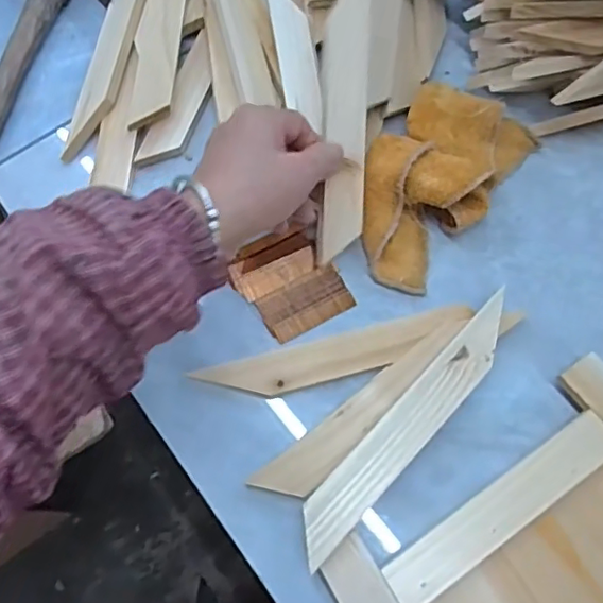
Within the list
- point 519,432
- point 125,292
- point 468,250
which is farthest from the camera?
point 468,250

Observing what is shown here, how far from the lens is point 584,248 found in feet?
1.42

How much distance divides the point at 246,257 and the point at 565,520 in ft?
0.82

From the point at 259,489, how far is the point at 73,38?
0.38 m

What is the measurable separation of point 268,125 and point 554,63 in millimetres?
218

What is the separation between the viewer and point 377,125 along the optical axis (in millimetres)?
457

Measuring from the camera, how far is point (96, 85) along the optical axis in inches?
17.91

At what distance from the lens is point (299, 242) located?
0.43 metres

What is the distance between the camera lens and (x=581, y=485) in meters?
0.37

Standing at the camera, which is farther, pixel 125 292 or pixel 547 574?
pixel 547 574

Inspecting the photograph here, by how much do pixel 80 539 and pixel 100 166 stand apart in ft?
2.54

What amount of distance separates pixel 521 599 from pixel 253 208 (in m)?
0.26

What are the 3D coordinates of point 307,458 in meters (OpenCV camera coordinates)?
(0.003, 0.093, 0.377)

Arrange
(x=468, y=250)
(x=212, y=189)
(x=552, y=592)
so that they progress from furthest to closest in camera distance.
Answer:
(x=468, y=250)
(x=552, y=592)
(x=212, y=189)

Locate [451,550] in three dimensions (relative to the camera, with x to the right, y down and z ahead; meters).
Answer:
(0.083, 0.137, 0.353)

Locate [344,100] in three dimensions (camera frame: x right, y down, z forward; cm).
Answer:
(2.7, -12.9, 39.3)

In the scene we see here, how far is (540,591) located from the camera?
1.159 ft

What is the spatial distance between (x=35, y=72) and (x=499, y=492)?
1.463ft

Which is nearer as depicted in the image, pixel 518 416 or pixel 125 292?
pixel 125 292

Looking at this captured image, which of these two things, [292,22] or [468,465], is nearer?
[468,465]

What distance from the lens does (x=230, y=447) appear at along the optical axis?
39.0cm

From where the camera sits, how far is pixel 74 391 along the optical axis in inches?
11.56

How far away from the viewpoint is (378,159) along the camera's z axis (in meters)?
0.41
